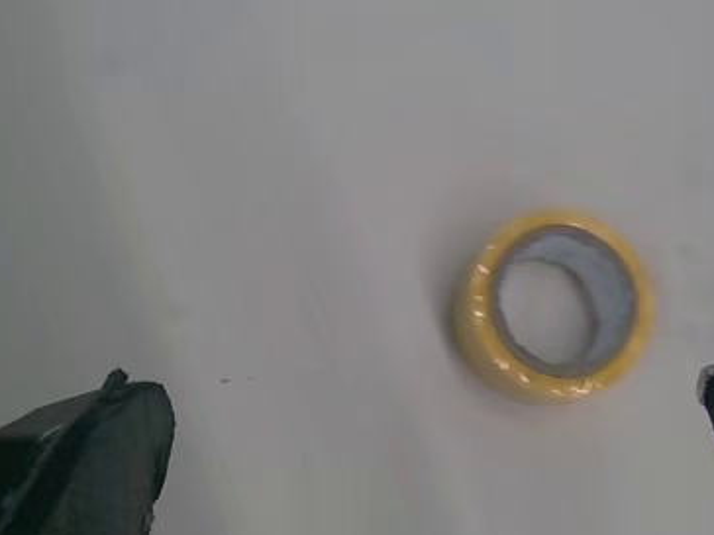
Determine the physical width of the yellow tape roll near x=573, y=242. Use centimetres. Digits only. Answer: 4.8
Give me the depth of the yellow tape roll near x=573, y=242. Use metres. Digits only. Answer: 0.186
